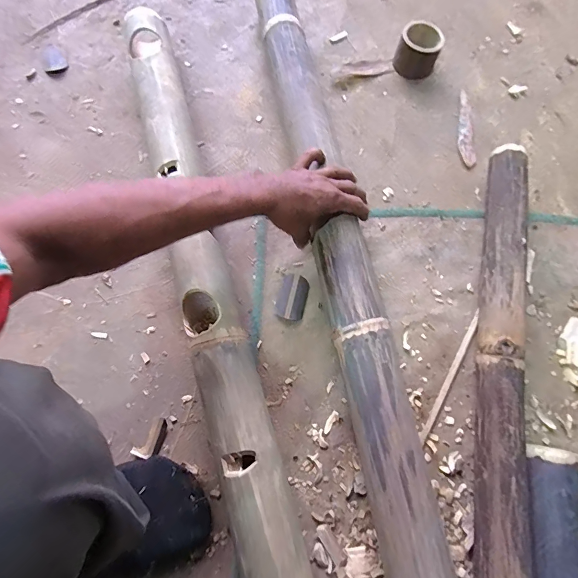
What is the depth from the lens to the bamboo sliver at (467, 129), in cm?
64.6
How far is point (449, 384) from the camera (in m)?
0.512
